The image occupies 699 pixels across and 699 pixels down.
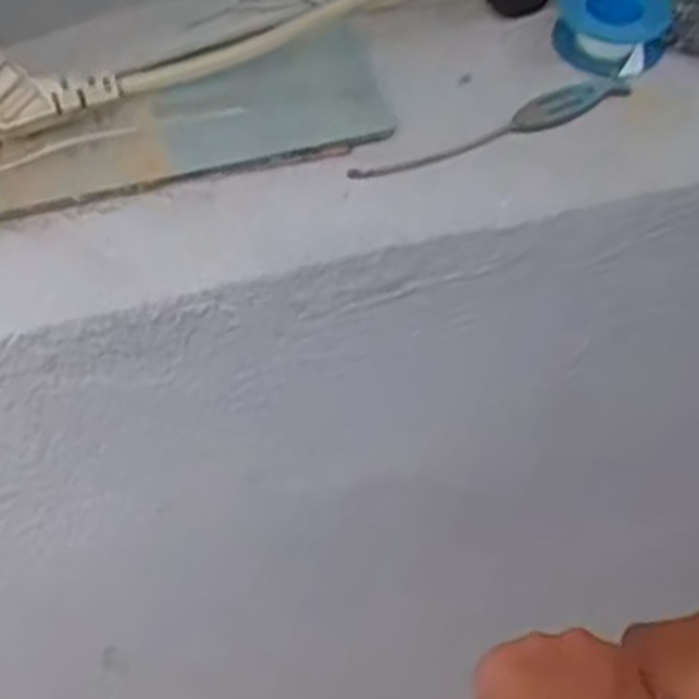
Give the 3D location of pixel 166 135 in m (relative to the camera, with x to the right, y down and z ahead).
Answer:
(-0.081, -0.095, 0.478)

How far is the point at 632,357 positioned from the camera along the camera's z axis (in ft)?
1.764

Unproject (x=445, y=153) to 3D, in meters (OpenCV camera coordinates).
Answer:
(0.043, -0.087, 0.475)

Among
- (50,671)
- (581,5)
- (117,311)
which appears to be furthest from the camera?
(50,671)

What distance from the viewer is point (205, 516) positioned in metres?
0.551

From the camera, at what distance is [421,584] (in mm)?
643

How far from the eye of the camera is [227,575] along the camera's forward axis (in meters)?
0.593

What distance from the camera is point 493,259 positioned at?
469mm

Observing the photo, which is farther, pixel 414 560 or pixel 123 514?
pixel 414 560

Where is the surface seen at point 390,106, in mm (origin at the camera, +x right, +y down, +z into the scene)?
(20, -117, 519)

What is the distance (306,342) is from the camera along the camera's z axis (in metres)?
0.481

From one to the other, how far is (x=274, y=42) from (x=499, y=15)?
112mm

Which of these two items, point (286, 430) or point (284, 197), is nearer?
point (284, 197)

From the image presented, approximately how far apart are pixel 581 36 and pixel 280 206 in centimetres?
16.3

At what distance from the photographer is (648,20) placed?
1.603ft

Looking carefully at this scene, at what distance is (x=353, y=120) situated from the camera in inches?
20.29

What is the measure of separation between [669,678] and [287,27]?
0.344 metres

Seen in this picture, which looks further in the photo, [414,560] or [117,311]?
[414,560]

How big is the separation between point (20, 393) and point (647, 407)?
313 millimetres

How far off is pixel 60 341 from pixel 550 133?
0.227 meters

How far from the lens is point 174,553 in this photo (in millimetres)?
564

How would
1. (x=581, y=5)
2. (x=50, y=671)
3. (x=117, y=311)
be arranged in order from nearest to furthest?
(x=117, y=311), (x=581, y=5), (x=50, y=671)

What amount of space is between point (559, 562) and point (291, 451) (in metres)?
0.200
